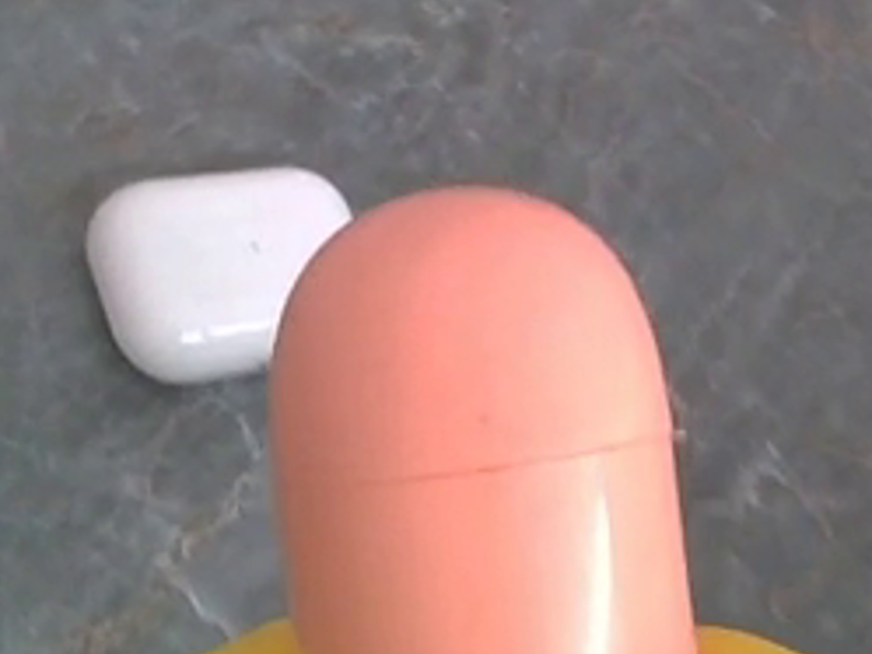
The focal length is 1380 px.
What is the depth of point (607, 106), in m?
0.401
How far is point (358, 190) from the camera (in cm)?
33.8
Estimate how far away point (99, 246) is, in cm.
28.0
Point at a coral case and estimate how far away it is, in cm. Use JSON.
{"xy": [478, 519], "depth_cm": 6.4}
